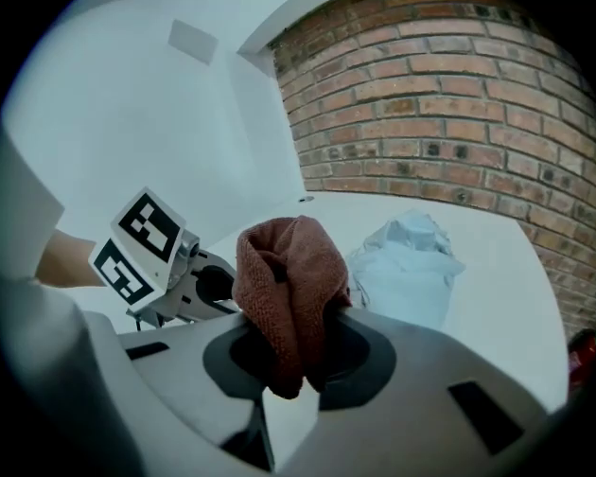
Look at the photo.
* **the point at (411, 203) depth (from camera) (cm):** 35.4
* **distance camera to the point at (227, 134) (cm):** 40.9
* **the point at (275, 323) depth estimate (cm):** 7.3
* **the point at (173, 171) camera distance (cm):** 35.2
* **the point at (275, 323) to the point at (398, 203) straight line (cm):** 46.0
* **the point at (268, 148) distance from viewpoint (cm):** 51.6
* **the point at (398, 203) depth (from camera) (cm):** 37.2
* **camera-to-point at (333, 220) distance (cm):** 38.6
